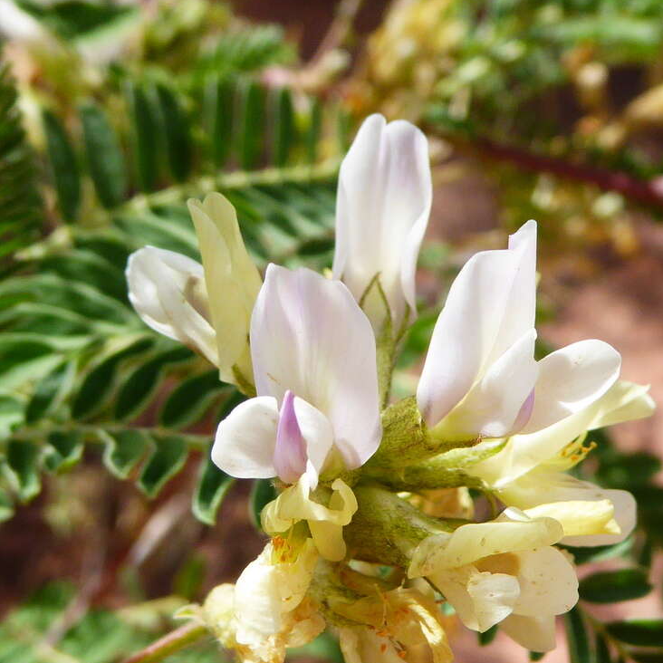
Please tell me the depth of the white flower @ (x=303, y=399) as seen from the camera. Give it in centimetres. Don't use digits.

Six centimetres.

